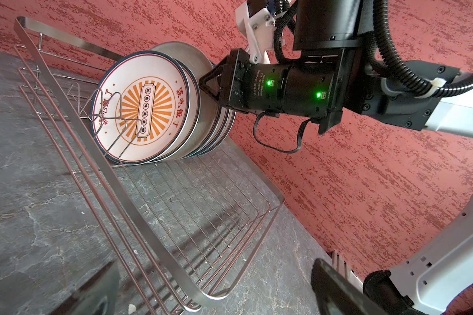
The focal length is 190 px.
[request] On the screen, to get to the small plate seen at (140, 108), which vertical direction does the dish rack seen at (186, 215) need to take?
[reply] Up
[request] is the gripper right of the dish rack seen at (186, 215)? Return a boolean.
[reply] True
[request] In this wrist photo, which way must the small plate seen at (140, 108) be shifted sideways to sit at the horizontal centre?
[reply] Right
